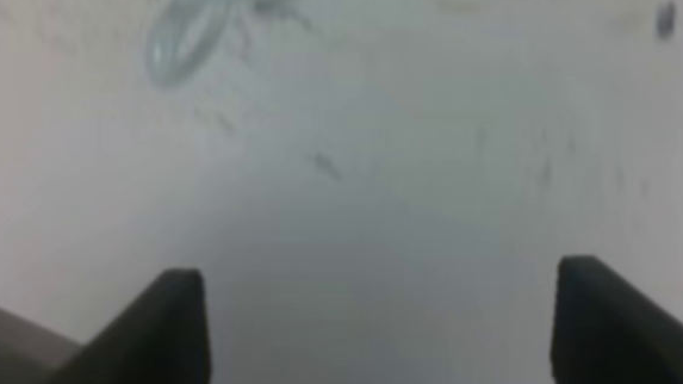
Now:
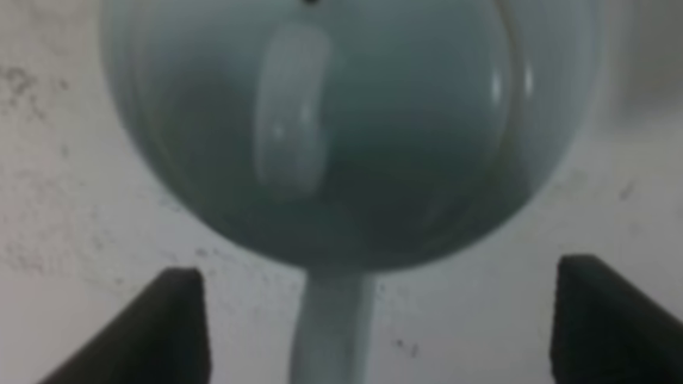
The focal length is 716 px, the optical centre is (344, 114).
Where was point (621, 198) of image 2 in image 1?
[363, 54]
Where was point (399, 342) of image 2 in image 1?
[221, 118]
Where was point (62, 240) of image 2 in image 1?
[30, 0]
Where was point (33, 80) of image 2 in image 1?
out of view
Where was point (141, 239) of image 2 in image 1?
[80, 12]
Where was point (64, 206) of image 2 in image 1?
out of view
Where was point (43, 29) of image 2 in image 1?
out of view
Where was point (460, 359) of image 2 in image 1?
[254, 136]
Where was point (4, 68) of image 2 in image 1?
out of view
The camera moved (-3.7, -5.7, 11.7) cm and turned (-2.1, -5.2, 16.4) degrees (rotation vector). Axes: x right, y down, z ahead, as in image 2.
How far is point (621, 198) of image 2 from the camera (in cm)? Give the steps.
In image 1: (363, 54)
Lens distortion: small
With the camera's turn undone = (363, 54) rotated by (2.1, 5.2, -16.4) degrees = (406, 15)
Disparity in x = 406 - 621 = -215 px
Pixels from centre = 406 - 344 = 62 px
Depth = (focal length * move right - pixels from centre * move ahead) / disparity = (716 * (-3.7) - 62 * 11.7) / (-215) = (-2649.2 - 725.4) / (-215) = -3374.6 / (-215) = 15.7 cm
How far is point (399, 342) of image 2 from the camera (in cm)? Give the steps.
In image 1: (221, 118)
Lens distortion: small
With the camera's turn undone = (221, 118) rotated by (2.1, 5.2, -16.4) degrees = (289, 117)
Disparity in y = 117 - 342 = -225 px
Pixels from centre = 117 - 114 = 3 px
Depth = (focal length * move down - pixels from centre * move ahead) / disparity = (716 * (-5.7) - 3 * 11.7) / (-225) = (-4081.2 - 35.1) / (-225) = -4116.3 / (-225) = 18.3 cm
